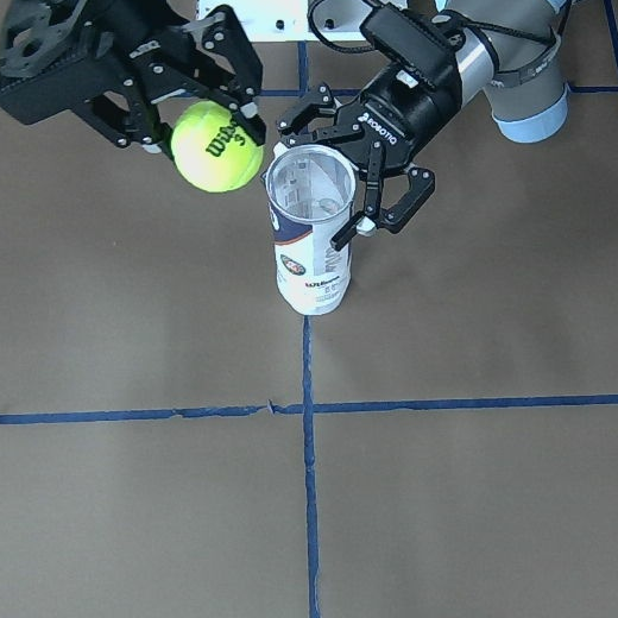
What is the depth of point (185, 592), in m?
0.76
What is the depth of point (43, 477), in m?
0.79
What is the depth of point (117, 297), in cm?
87.8
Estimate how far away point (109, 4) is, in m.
0.50
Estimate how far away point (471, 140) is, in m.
0.98
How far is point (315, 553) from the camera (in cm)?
77.6
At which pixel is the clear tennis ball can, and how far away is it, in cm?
(310, 189), 77.2 cm
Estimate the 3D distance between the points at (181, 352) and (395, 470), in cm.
25.3
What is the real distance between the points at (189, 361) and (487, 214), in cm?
37.0
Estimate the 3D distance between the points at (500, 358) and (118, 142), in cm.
45.3
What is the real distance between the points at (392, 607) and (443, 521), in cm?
9.5
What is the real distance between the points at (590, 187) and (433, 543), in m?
0.45
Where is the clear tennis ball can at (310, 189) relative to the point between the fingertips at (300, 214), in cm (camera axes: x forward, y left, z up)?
5.2, -0.6, 3.0
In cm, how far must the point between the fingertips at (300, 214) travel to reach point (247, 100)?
14.6
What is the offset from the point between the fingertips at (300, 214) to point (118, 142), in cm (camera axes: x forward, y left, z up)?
-11.0, 12.6, 4.1
